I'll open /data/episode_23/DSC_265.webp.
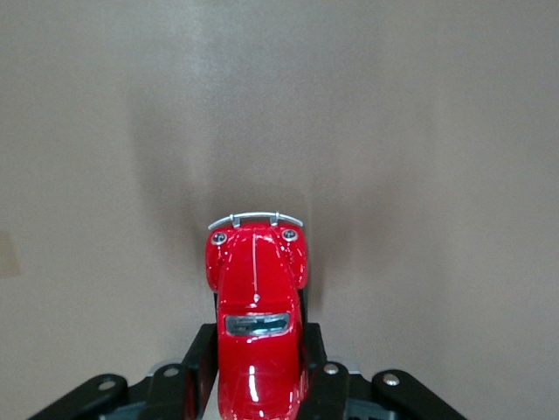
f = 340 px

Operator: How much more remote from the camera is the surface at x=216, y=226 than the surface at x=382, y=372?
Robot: about 5 centimetres
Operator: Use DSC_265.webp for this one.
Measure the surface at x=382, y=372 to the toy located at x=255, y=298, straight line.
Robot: about 5 centimetres
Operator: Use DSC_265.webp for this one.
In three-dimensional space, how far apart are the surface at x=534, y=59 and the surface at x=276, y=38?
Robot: about 12 centimetres
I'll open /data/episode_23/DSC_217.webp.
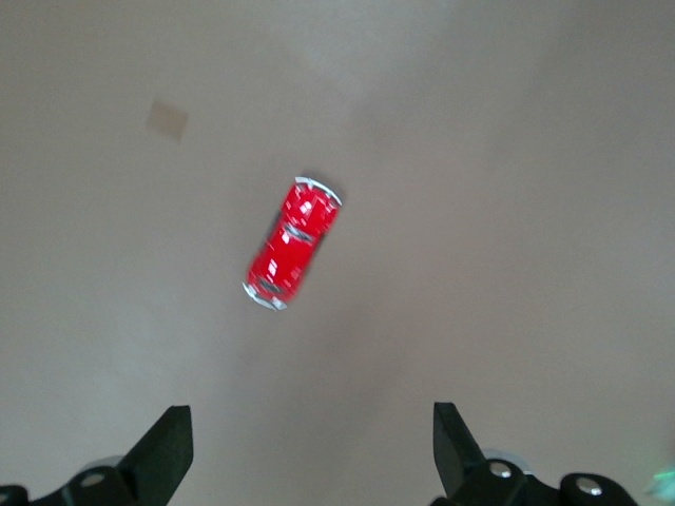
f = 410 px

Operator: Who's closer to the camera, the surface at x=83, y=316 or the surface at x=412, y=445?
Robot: the surface at x=83, y=316
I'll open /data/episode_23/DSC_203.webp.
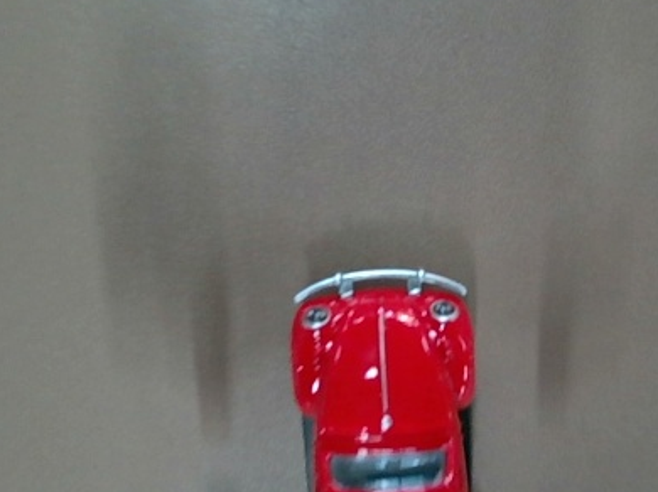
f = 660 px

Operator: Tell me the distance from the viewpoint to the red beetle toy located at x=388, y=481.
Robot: about 14 centimetres
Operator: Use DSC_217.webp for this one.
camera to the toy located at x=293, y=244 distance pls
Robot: about 34 centimetres
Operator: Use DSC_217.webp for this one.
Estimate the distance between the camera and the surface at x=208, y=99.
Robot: about 33 centimetres
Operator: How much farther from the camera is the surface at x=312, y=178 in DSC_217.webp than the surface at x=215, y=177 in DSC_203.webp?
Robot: 18 centimetres
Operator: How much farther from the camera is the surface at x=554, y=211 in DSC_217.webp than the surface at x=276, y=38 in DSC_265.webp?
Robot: 23 centimetres
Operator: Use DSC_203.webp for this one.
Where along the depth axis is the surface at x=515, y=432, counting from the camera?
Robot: about 17 centimetres
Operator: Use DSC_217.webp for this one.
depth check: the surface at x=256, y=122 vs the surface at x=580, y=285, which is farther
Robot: the surface at x=580, y=285
